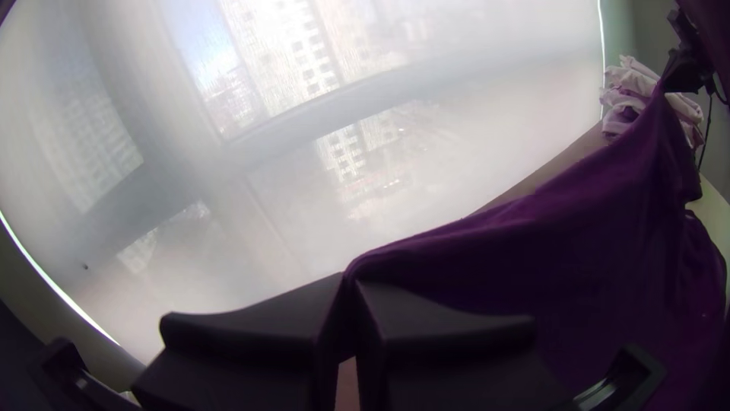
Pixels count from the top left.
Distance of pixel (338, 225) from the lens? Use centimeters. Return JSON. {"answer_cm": 45.8}
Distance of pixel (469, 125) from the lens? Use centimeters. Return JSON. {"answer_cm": 43.8}
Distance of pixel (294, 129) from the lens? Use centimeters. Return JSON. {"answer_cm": 35.8}
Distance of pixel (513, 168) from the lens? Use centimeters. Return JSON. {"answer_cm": 43.2}
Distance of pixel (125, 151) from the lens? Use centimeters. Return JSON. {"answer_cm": 27.8}
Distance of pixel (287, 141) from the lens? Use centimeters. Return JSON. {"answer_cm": 36.5}
